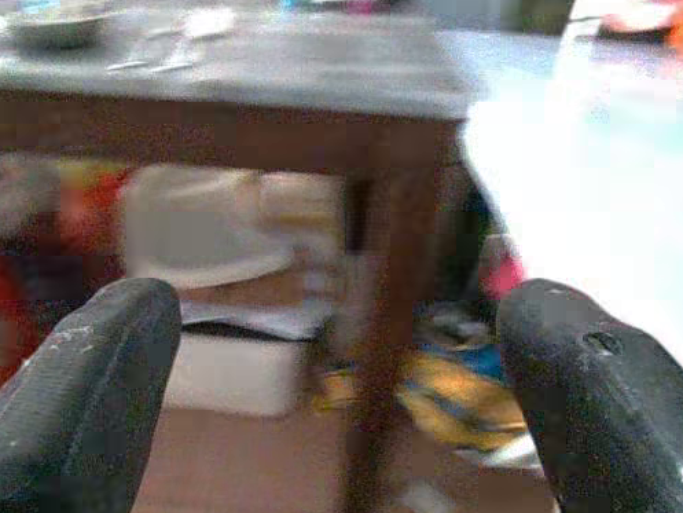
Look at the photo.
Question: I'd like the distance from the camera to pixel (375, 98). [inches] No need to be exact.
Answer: The depth is 19 inches.

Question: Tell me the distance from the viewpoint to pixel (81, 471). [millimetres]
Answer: Its depth is about 60 millimetres.

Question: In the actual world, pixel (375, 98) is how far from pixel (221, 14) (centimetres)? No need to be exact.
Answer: That's roughly 34 centimetres.

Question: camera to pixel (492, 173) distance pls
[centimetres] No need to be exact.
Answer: 43 centimetres.

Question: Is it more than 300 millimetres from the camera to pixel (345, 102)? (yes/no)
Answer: yes

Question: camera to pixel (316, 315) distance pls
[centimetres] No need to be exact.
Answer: Close to 91 centimetres.

